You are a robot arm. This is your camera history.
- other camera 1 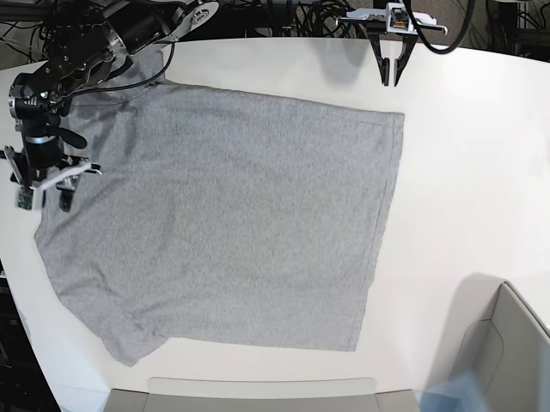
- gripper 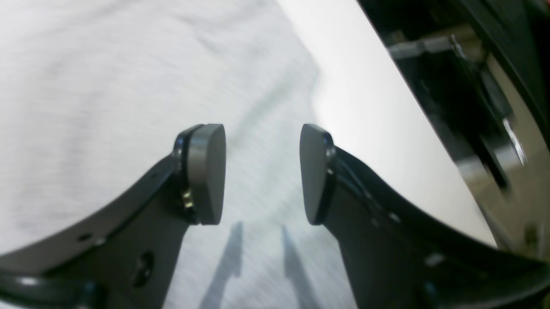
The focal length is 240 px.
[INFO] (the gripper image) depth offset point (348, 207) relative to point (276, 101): -23 centimeters.
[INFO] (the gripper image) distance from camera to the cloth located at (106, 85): 27 centimeters.
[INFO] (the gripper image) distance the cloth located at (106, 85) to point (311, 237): 29 centimeters.
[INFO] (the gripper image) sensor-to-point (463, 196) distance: 30 centimeters.
